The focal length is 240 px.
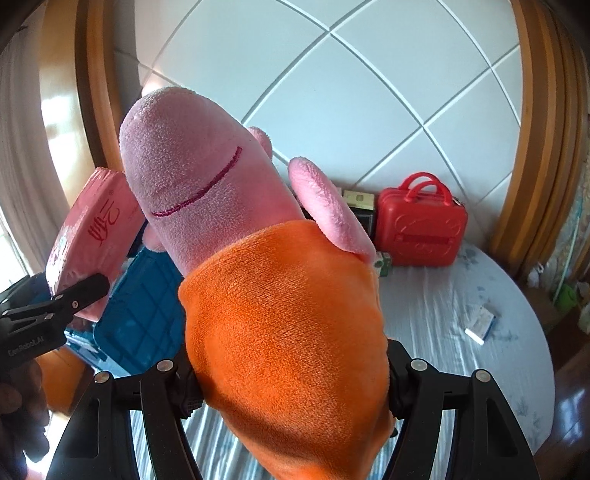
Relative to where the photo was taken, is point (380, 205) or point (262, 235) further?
point (380, 205)

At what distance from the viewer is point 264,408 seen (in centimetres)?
6.2

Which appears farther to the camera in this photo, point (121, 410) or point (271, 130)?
point (271, 130)

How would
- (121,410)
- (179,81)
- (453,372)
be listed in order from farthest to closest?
(179,81)
(453,372)
(121,410)

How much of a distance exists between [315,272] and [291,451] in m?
0.066

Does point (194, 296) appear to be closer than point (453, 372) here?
Yes

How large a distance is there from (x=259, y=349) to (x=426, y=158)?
2.791ft

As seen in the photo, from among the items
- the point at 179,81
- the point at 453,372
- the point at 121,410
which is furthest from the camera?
the point at 179,81

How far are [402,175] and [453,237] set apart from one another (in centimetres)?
27.8

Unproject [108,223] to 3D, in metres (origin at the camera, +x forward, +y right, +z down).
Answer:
(0.131, -0.134, -0.014)

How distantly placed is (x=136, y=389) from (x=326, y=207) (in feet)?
0.338

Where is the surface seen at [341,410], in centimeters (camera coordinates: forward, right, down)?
(5.8, 1.5, 5.3)

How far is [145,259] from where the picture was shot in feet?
1.222

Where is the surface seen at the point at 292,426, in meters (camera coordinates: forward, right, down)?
(0.058, -0.001, 0.059)

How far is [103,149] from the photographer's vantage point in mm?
601

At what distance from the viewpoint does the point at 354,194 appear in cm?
75.4

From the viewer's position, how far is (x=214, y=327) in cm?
7.4

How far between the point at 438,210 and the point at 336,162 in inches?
14.08

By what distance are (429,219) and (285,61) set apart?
632 mm

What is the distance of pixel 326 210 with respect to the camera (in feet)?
0.302

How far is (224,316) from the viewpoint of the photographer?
2.92 inches

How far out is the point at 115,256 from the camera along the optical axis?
0.141 m

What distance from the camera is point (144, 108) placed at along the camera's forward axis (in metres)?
0.071
